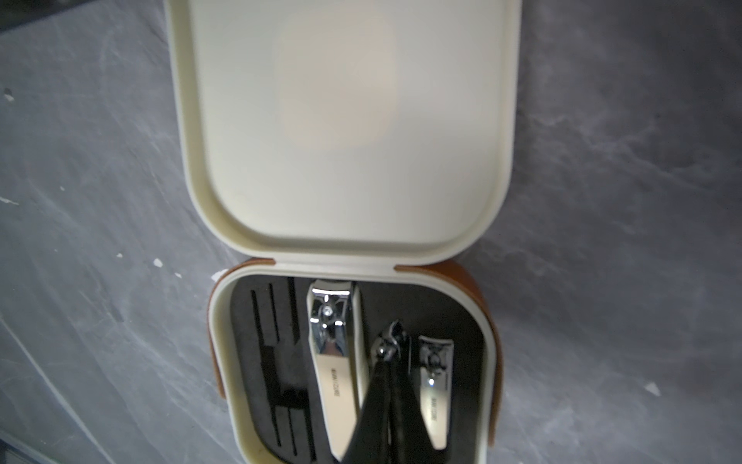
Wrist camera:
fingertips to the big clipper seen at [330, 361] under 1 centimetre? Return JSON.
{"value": false}
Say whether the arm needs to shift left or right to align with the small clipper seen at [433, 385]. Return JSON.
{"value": "right"}
